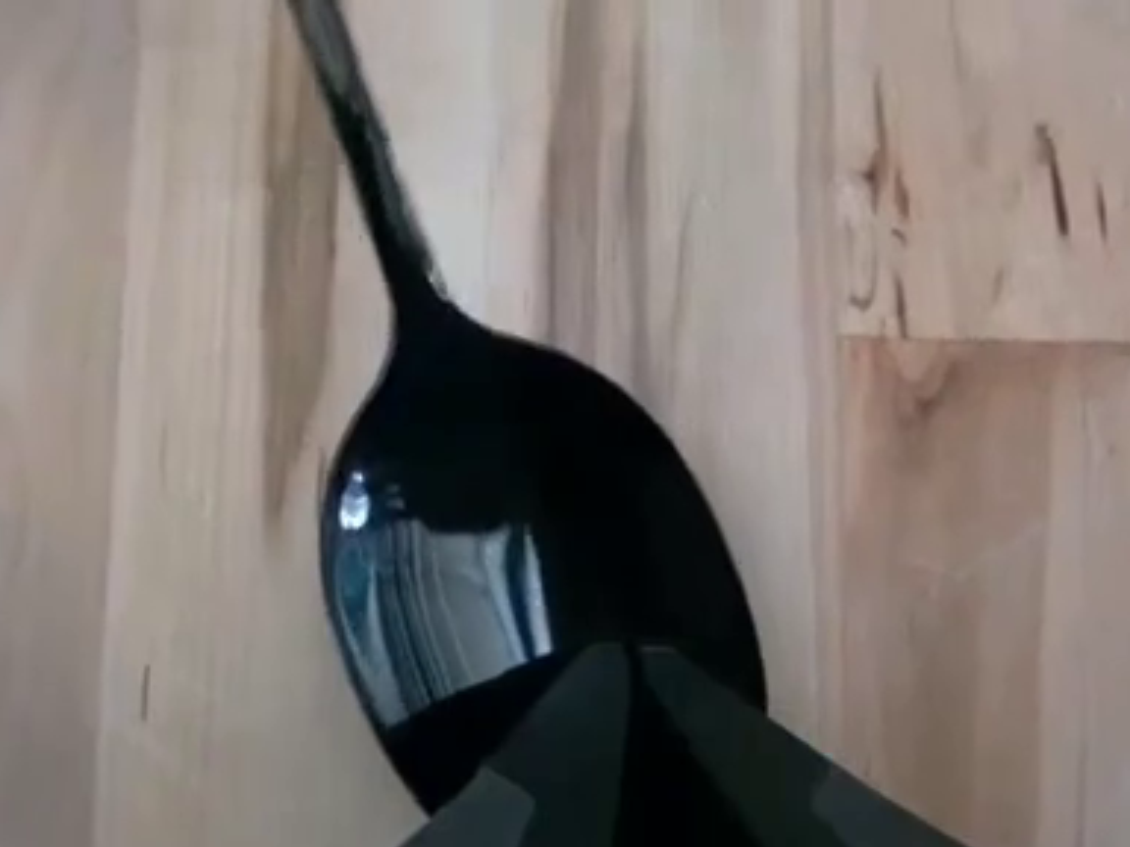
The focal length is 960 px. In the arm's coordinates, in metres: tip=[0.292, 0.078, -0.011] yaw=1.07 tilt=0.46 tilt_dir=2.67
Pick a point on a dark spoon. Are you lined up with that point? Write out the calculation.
Dark spoon: at (504, 574)
Where the gripper would land: (638, 684)
Error right in the picture: about -0.016 m
Error up in the picture: about 0.013 m
Picture right, in the arm's axes = (cos(yaw), sin(yaw)) = (cos(1.07), sin(1.07)) = (0.480, 0.877)
Picture up, in the arm's axes = (-sin(yaw), cos(yaw)) = (-0.877, 0.480)
Move = error right * picture right + error up * picture up = -0.016 * (0.480, 0.877) + 0.013 * (-0.877, 0.480) = (-0.019, -0.008) m
Target = tip + move = (0.292, 0.078) + (-0.019, -0.008) = (0.273, 0.070) m
Distance to move = sqrt((-0.019)^2 + (-0.008)^2) = 0.021 m
Lined up (within 0.02 m)? 0.021 >= 0.02, so no
